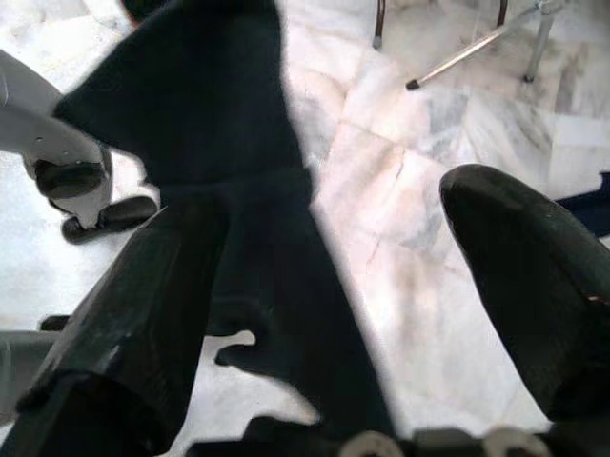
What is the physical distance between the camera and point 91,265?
0.82 m

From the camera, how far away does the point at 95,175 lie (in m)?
0.47

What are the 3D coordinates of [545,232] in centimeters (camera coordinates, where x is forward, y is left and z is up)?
(6.8, -4.3, -0.1)

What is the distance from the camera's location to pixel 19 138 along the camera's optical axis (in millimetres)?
366

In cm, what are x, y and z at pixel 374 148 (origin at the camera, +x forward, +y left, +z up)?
(104.3, -18.8, 20.7)

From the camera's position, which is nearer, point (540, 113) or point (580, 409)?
point (580, 409)

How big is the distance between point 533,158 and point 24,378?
1.28m

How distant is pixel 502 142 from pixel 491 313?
1.22m

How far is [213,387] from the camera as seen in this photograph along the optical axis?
2.694ft

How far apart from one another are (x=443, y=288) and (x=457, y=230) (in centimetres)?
95.2

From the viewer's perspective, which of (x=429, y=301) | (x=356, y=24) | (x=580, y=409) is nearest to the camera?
(x=580, y=409)

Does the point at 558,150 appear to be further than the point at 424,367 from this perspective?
Yes

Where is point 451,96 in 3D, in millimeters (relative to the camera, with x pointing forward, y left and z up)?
(1144, -437, 382)

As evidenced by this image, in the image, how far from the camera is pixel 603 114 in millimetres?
1270

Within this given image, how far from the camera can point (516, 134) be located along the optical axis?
1.16 m

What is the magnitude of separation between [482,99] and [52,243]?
1.21 metres

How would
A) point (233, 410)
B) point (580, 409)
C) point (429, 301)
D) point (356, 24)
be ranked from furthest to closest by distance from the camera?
1. point (356, 24)
2. point (429, 301)
3. point (233, 410)
4. point (580, 409)

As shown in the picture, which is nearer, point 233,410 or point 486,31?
point 233,410

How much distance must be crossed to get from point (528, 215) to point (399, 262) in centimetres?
93.0

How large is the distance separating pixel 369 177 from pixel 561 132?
0.69m

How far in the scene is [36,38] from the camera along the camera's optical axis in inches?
37.52

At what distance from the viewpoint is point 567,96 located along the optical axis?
1.25m

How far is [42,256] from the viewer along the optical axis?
809mm
